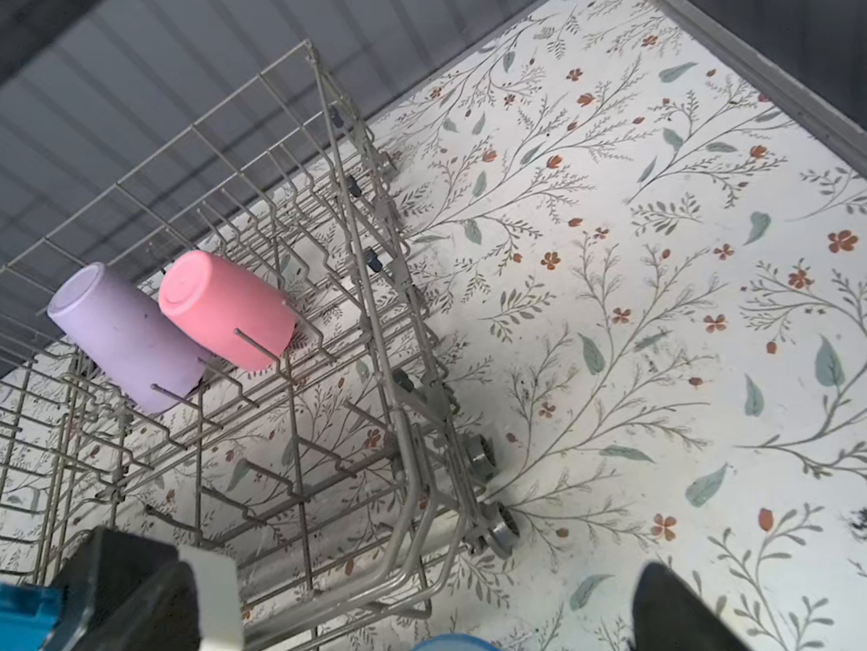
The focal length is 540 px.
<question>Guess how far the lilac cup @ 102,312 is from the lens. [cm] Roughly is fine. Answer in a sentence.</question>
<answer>Relative to the camera, the lilac cup @ 102,312 sits at a depth of 47 cm.</answer>
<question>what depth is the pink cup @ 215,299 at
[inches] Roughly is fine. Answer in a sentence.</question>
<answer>The estimated depth of the pink cup @ 215,299 from the camera is 18 in.</answer>
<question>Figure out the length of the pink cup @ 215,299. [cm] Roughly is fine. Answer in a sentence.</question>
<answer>The estimate for the length of the pink cup @ 215,299 is 12 cm.</answer>
